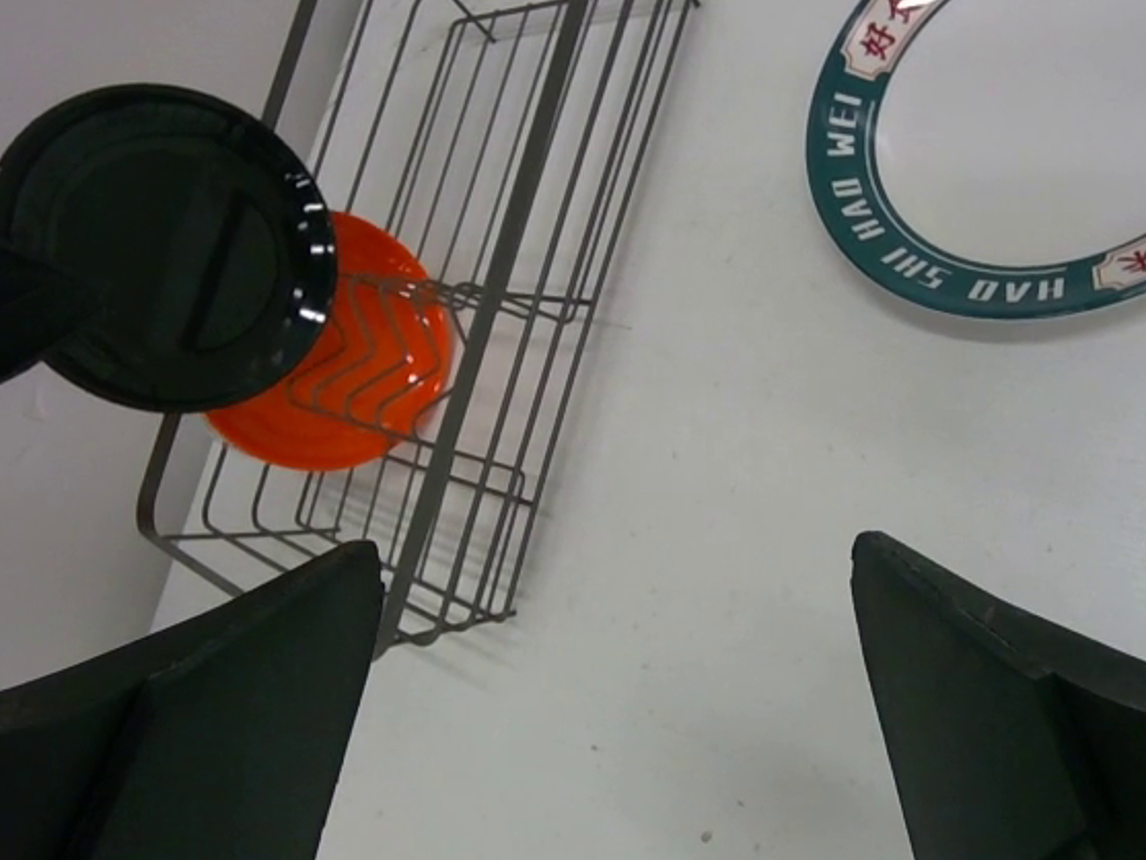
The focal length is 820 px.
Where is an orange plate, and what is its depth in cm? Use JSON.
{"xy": [377, 365], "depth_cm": 49.5}
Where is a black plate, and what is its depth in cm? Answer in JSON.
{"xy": [157, 194], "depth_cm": 37.0}
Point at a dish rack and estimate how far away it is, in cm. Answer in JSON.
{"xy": [486, 132], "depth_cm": 54.5}
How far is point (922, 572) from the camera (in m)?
0.12
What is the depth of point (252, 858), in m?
0.10
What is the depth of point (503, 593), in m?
0.45
